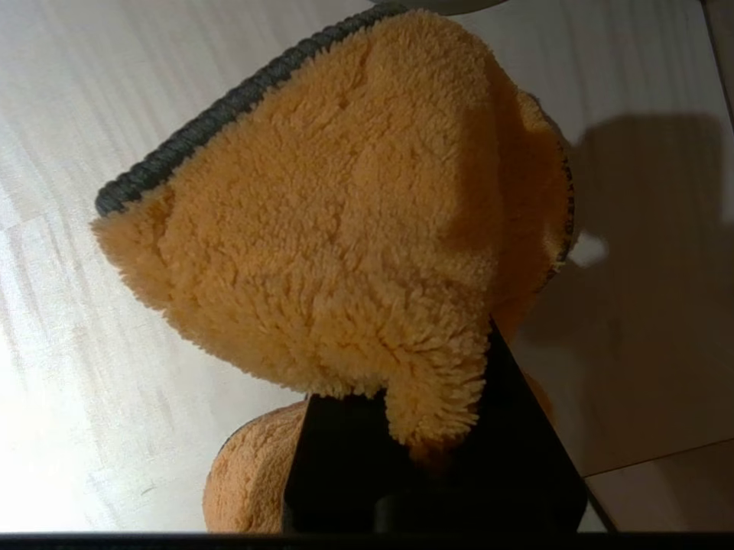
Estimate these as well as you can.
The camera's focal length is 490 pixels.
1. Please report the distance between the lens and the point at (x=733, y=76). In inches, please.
7.3 in
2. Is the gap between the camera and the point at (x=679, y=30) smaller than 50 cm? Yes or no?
yes
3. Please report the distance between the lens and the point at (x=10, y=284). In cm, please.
25.3 cm
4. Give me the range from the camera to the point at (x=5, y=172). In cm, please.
24.7 cm
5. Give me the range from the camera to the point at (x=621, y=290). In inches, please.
8.8 in
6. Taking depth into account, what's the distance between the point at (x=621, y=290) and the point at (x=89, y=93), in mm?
267 mm
